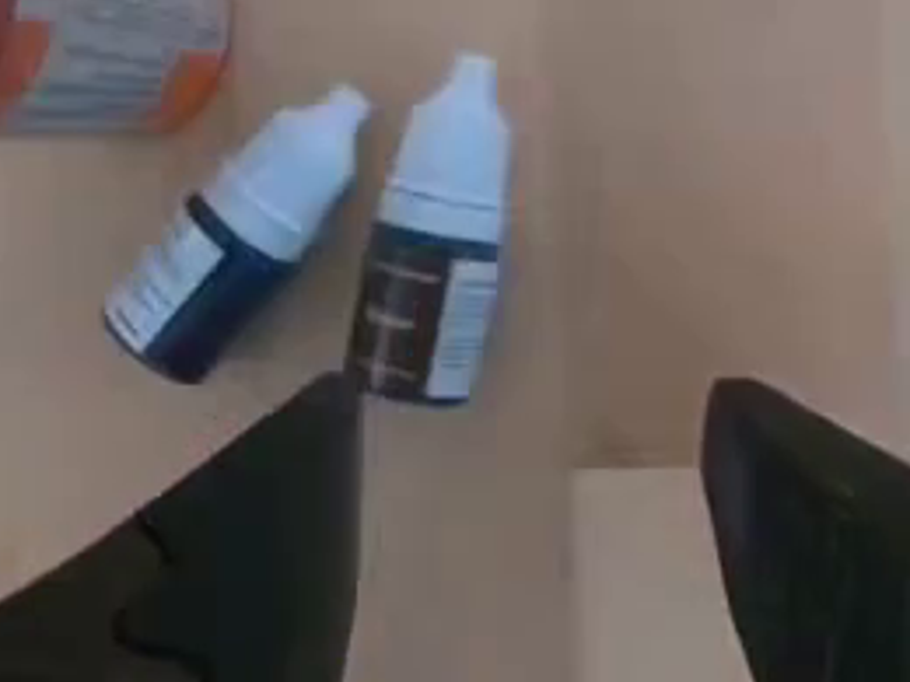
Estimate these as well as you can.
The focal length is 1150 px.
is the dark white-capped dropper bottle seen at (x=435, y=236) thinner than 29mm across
Yep.

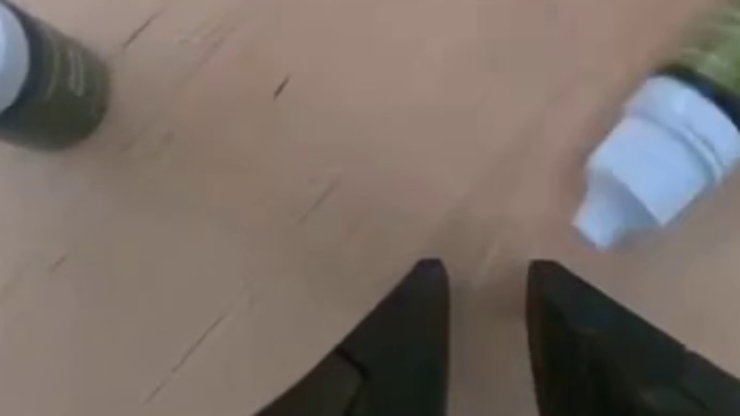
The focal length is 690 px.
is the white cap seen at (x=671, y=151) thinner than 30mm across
Yep.

